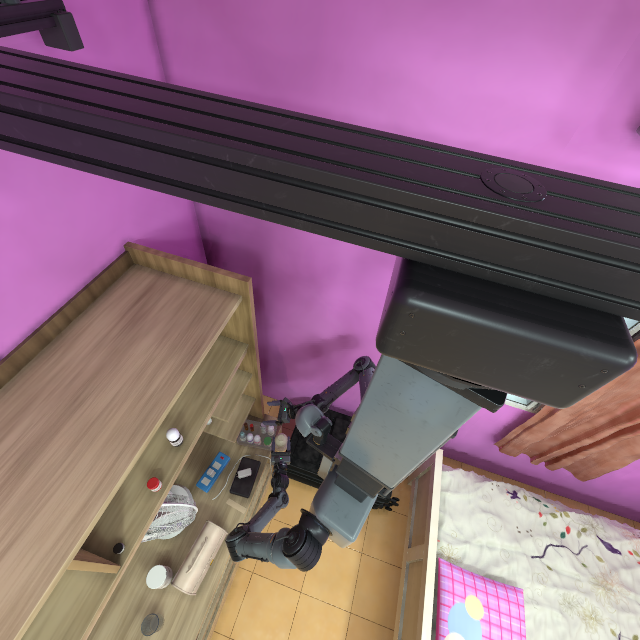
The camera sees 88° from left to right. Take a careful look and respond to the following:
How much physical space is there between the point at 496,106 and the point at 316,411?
1.014 metres

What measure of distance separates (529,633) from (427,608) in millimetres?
523

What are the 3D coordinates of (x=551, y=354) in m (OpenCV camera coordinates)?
(0.213, 0.032, 0.302)

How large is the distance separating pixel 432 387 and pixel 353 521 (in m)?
0.783

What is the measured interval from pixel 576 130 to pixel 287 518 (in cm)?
249.3

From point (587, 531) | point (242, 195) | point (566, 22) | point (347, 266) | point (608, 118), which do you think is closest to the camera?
point (242, 195)

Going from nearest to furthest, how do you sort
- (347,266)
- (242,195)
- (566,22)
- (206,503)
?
(242,195), (566,22), (347,266), (206,503)

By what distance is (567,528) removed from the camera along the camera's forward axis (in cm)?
189.6

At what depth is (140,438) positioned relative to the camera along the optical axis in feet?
2.711

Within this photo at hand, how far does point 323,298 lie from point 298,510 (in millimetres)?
1564

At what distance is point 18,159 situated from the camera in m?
0.775

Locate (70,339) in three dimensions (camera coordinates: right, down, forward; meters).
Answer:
(-0.751, 0.059, 0.987)

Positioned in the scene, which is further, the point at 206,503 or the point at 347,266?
the point at 206,503

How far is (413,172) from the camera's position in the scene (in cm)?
30.8

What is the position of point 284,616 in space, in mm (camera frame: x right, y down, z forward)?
(-209, 1749, 1933)

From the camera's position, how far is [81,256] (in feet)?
3.327

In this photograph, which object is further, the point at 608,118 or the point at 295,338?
the point at 295,338

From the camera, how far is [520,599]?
1.604 meters

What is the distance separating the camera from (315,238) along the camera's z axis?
1430mm

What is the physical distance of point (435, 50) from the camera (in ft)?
2.837

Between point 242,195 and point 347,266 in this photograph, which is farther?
point 347,266

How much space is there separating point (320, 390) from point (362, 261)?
127.6 centimetres

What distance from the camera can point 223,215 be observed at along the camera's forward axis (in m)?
1.492
